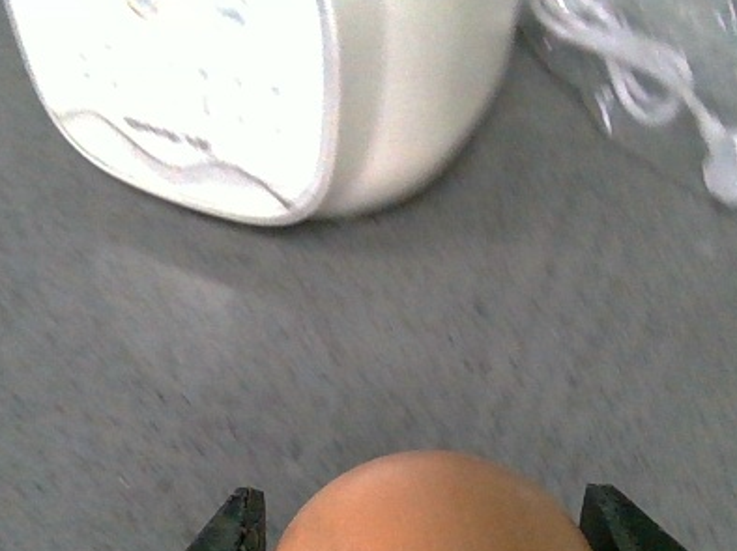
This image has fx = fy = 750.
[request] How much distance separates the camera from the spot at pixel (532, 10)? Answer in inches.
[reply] ~18.7 inches
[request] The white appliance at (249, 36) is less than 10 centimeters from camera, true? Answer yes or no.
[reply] no
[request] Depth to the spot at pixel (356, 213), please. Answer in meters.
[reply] ~0.347 meters
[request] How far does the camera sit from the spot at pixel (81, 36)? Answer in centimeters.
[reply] ~30.2 centimeters
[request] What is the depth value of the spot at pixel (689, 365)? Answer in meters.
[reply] ~0.305 meters
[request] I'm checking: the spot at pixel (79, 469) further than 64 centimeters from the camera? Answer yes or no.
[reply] no
